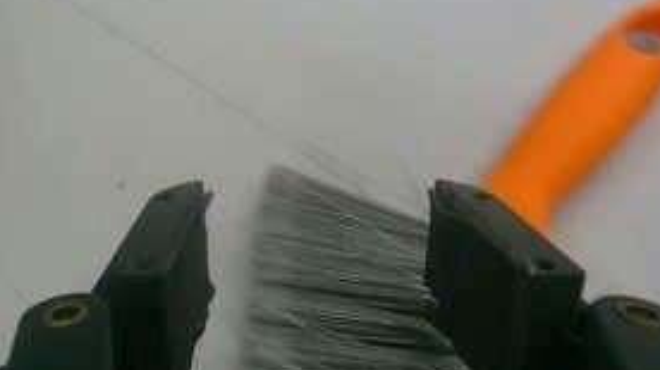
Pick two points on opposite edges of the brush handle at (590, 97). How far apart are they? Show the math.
Actual size ≈ 2.4 cm
Opposite edges: (567, 78), (628, 128)
Apparent size = √((628 - 567)² + (128 - 78)²) = 79 px
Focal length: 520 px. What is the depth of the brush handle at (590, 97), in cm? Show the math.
Depth = focal length · actual size / apparent size = 520 · 2.4 / 79 = 15.8 cm
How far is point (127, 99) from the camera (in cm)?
19.3
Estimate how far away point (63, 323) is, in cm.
6.5
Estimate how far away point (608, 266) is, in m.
0.14
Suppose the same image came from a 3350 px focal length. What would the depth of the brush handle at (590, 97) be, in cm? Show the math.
Depth = focal length · actual size / apparent size = 3350 · 2.4 / 79 = 101.8 cm
